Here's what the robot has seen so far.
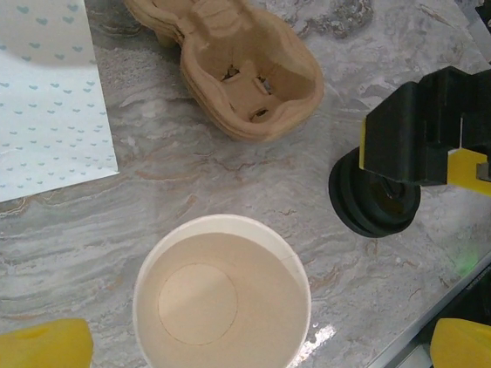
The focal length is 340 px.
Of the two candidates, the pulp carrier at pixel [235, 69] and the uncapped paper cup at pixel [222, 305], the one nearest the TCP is the uncapped paper cup.
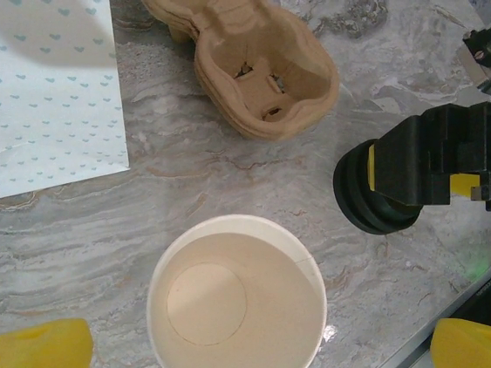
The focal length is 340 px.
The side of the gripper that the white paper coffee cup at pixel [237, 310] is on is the left.
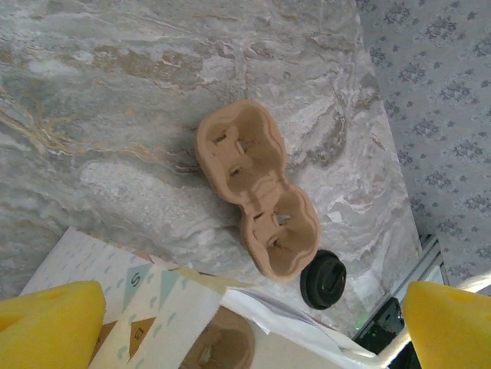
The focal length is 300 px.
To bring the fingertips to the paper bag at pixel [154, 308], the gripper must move 39 millimeters to the left, 24 millimeters down and 17 millimeters forward.
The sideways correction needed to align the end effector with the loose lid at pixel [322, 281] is 103 millimeters to the right.
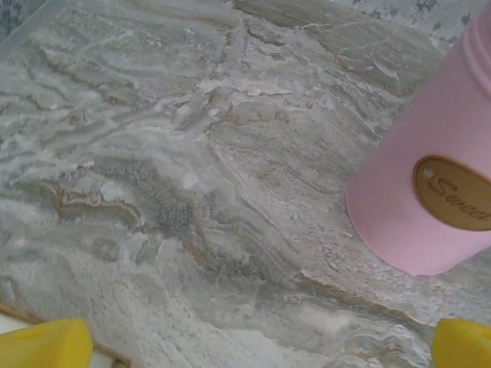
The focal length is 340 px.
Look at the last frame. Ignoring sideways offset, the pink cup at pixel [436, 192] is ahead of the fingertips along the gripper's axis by 106 millimeters.
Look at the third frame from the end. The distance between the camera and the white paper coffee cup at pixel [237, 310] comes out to 264 millimeters.
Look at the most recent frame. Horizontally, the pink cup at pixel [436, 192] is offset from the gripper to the right.
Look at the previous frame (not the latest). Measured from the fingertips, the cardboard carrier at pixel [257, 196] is 246 millimeters away.
